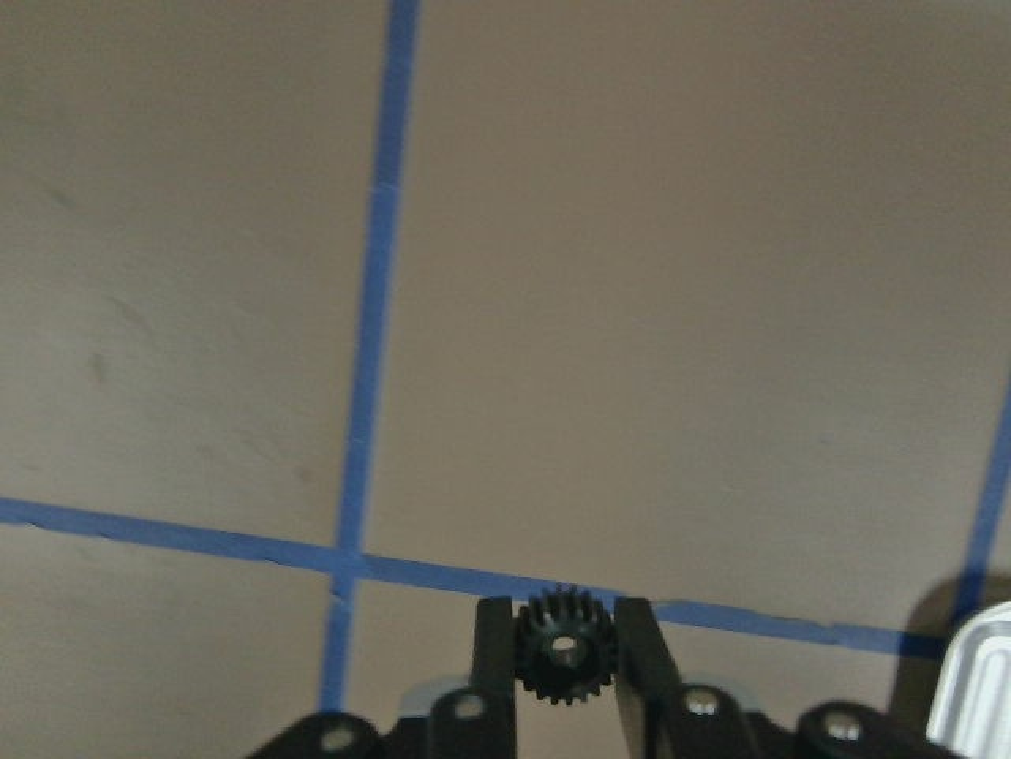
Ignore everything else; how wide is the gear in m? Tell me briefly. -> The real width of the gear is roughly 0.019 m.
